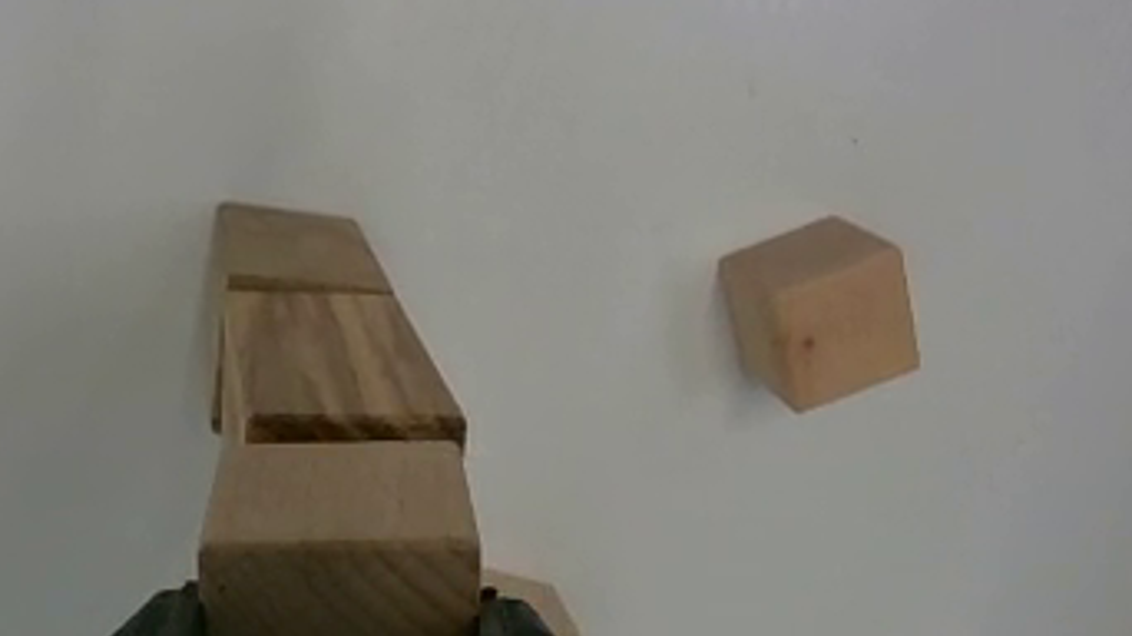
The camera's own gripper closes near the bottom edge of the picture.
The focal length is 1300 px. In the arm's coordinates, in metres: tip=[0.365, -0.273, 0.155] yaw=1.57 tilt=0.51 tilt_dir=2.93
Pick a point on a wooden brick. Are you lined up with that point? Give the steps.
Wooden brick: at (319, 366)
Going straight down, the gripper lands at: (344, 620)
Gap right in the image: about 0.000 m
Gap up in the image: about 0.016 m
Image right, in the arm's axes = (cos(yaw), sin(yaw)) = (cos(1.57), sin(1.57)) = (0.001, 1.000)
Image up, in the arm's axes = (-sin(yaw), cos(yaw)) = (-1.000, 0.001)
Move = gap right * image right + gap up * image up = 0.000 * (0.001, 1.000) + 0.016 * (-1.000, 0.001) = (-0.016, 0.000) m
Goal = tip + move = (0.365, -0.273) + (-0.016, 0.000) = (0.349, -0.273) m
Length of the move = sqrt((-0.016)^2 + 0.000^2) = 0.016 m
Lined up (within 0.02 m)? 0.016 < 0.02, so yes
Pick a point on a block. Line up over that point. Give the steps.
Block: at (342, 541)
Going straight down, the gripper lands at: (344, 620)
Gap right in the image: about 0.000 m
Gap up in the image: about 0.012 m
Image right, in the arm's axes = (cos(yaw), sin(yaw)) = (cos(1.57), sin(1.57)) = (0.001, 1.000)
Image up, in the arm's axes = (-sin(yaw), cos(yaw)) = (-1.000, 0.001)
Move = gap right * image right + gap up * image up = 0.000 * (0.001, 1.000) + 0.012 * (-1.000, 0.001) = (-0.012, 0.000) m
Goal = tip + move = (0.365, -0.273) + (-0.012, 0.000) = (0.353, -0.273) m
Length of the move = sqrt((-0.012)^2 + 0.000^2) = 0.012 m
Lined up already (within 0.02 m)? 0.012 < 0.02, so yes
